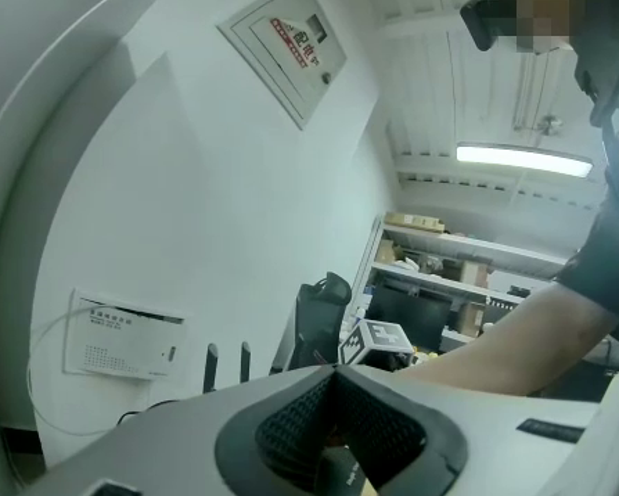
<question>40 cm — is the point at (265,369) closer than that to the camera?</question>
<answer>no</answer>
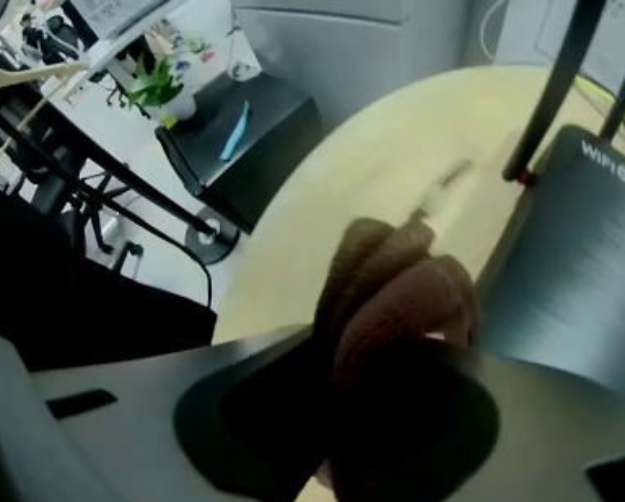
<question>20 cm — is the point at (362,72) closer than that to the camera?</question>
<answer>no</answer>
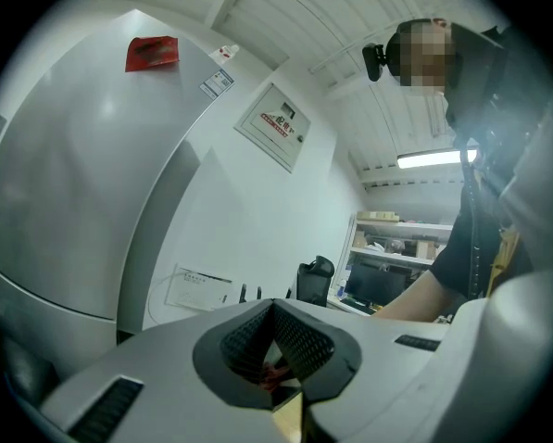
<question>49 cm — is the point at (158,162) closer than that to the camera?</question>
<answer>yes</answer>
